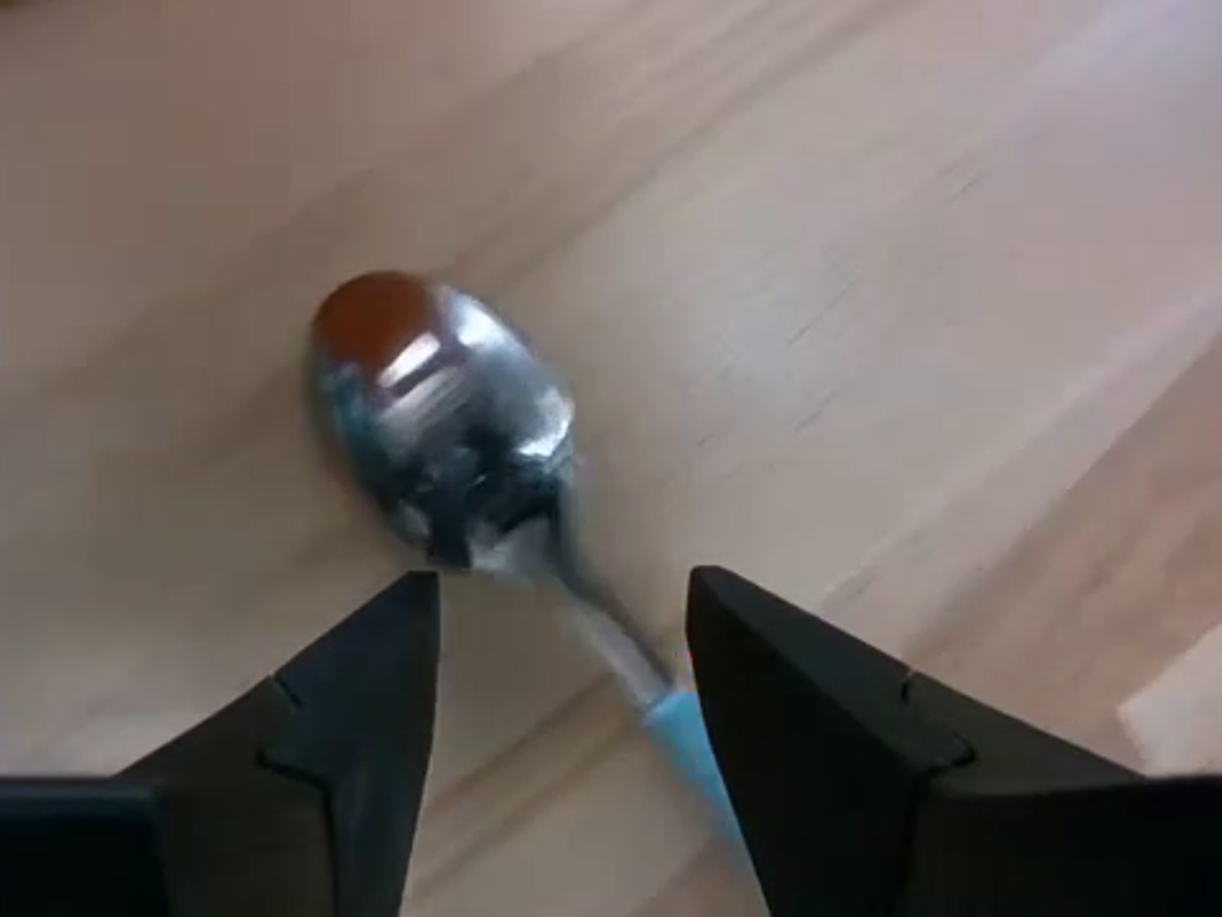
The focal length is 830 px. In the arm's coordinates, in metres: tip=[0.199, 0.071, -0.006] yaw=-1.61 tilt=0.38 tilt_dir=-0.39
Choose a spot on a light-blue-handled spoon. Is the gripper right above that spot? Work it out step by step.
Light-blue-handled spoon: at (441, 436)
Spot straight below the gripper: (563, 600)
Error right in the image ~ -0.017 m
Error up in the image ~ 0.023 m
Image right, in the arm's axes = (cos(yaw), sin(yaw)) = (cos(-1.61), sin(-1.61)) = (-0.039, -0.999)
Image up, in the arm's axes = (-sin(yaw), cos(yaw)) = (0.999, -0.039)
Move = error right * image right + error up * image up = -0.017 * (-0.039, -0.999) + 0.023 * (0.999, -0.039) = (0.024, 0.016) m
Target = tip + move = (0.199, 0.071) + (0.024, 0.016) = (0.223, 0.087) m
Length of the move = sqrt(0.024**2 + 0.016**2) = 0.029 m
Lined up (within 0.02 m)? 0.029 >= 0.02, so no
